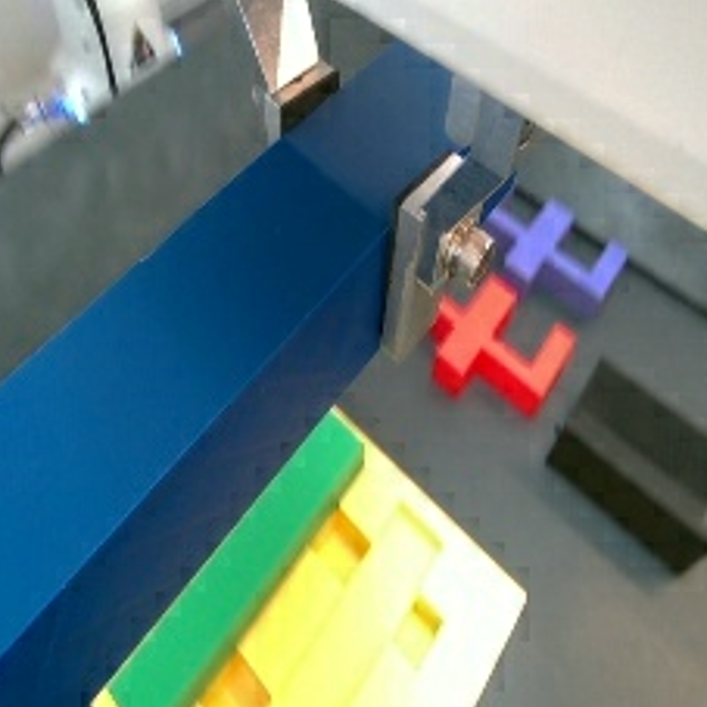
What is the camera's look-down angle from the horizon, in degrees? 52
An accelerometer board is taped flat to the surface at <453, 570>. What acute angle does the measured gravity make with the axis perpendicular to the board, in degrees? 1
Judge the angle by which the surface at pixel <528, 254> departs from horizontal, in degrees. 1
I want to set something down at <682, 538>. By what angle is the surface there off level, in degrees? 89
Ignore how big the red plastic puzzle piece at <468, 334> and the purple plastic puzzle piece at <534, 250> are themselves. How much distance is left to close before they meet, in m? 0.017
